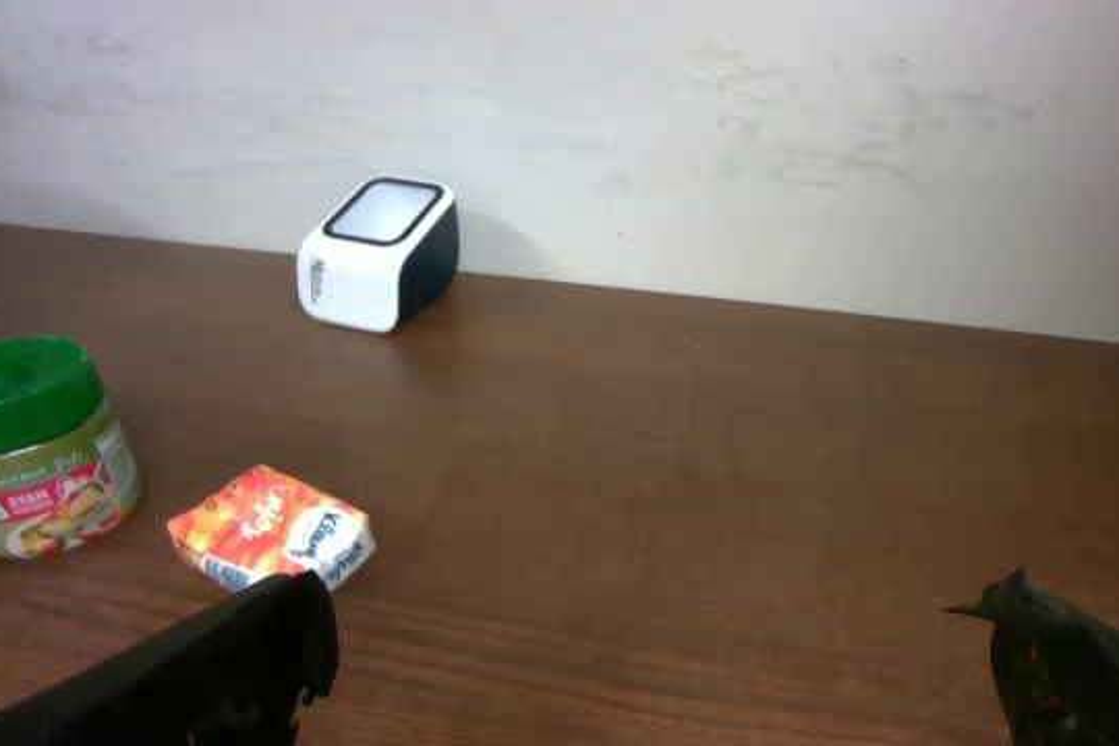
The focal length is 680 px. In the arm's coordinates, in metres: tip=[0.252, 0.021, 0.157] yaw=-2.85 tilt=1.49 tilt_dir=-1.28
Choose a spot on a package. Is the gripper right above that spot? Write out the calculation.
Package: at (270, 527)
Going straight down, the gripper lands: below the image
Gap right in the image: about -0.161 m
Gap up in the image: about 0.158 m
Image right, in the arm's axes = (cos(yaw), sin(yaw)) = (cos(-2.85), sin(-2.85)) = (-0.958, -0.287)
Image up, in the arm's axes = (-sin(yaw), cos(yaw)) = (0.287, -0.958)
Move = gap right * image right + gap up * image up = -0.161 * (-0.958, -0.287) + 0.158 * (0.287, -0.958) = (0.200, -0.105) m
Goal = tip + move = (0.252, 0.021) + (0.200, -0.105) = (0.452, -0.084) m
Length of the move = sqrt(0.200^2 + (-0.105)^2) = 0.226 m
Lined up (within 0.02 m)? 0.226 >= 0.02, so no
